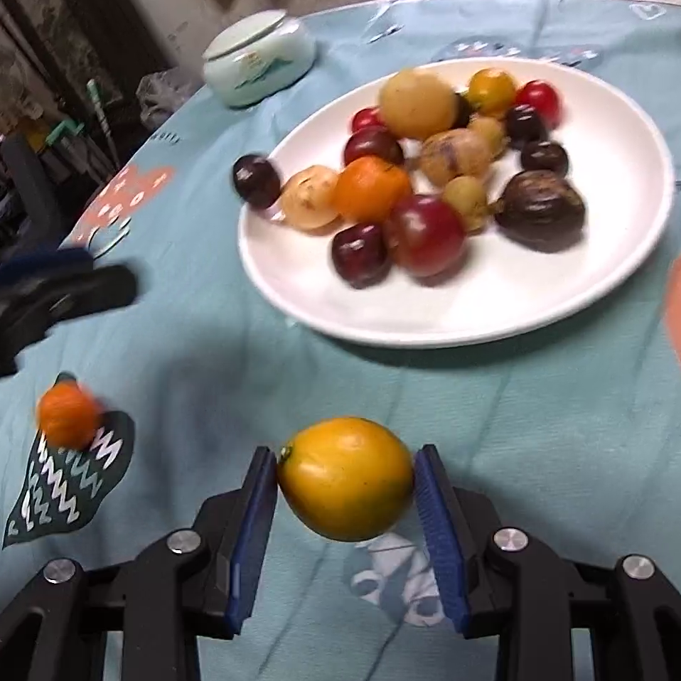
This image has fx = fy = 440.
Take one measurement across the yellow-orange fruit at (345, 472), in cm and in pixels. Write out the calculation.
Actual size ≈ 3.6 cm
Opposite edges: (345, 416), (345, 542)
Size in the image = 542 - 416 = 126 px
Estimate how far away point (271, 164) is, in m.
0.240
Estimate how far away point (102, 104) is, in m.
1.305
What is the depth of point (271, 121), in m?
0.383
